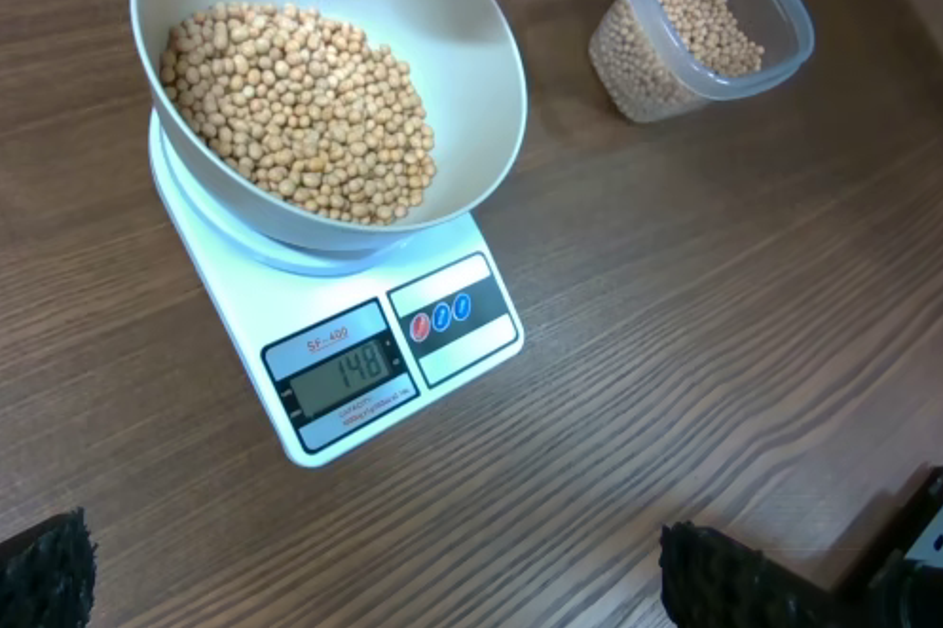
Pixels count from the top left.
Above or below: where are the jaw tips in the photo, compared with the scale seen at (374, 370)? below
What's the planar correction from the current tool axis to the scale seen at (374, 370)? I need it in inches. left by 0.3 / down by 3.1
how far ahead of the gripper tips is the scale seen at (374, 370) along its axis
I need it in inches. 7.7
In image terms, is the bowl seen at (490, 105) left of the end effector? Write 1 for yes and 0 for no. 0
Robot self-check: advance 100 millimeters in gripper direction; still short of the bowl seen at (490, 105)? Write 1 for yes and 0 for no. 1
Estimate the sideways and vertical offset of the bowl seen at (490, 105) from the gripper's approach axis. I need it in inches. right by 1.8 / up by 1.6
